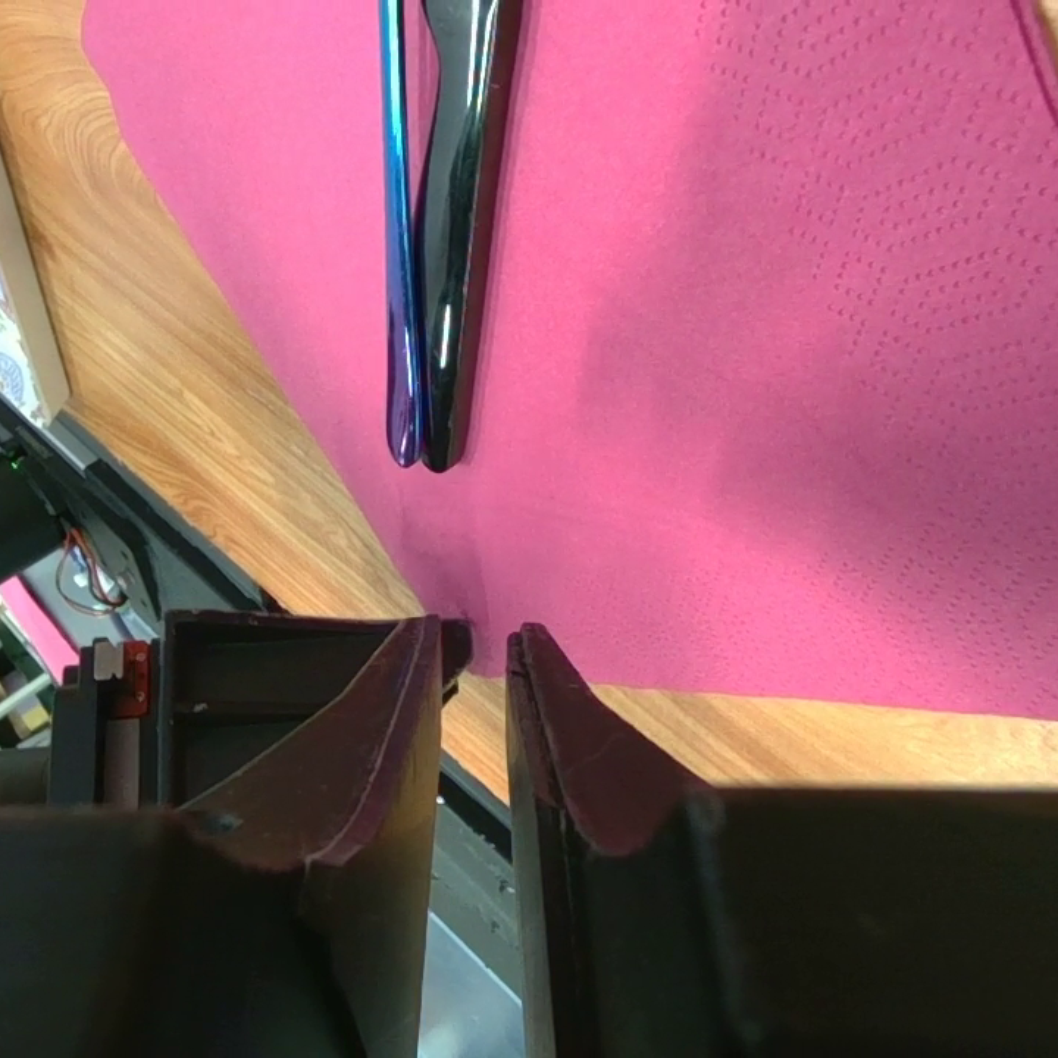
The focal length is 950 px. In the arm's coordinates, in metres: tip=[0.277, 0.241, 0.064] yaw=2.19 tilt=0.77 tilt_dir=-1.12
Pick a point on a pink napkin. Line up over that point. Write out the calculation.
Pink napkin: at (833, 482)
Going straight down, the gripper lands at: (662, 478)
Gap right in the picture ~ 0.030 m
Gap up in the picture ~ 0.018 m
Picture right, in the arm's axes = (cos(yaw), sin(yaw)) = (cos(2.19), sin(2.19)) = (-0.580, 0.814)
Picture up, in the arm's axes = (-sin(yaw), cos(yaw)) = (-0.814, -0.580)
Move = gap right * picture right + gap up * picture up = 0.030 * (-0.580, 0.814) + 0.018 * (-0.814, -0.580) = (-0.032, 0.014) m
Goal = tip + move = (0.277, 0.241) + (-0.032, 0.014) = (0.245, 0.255) m
Distance to move = sqrt((-0.032)**2 + 0.014**2) = 0.035 m
Lined up to begin with (within 0.02 m)? 0.035 >= 0.02, so no
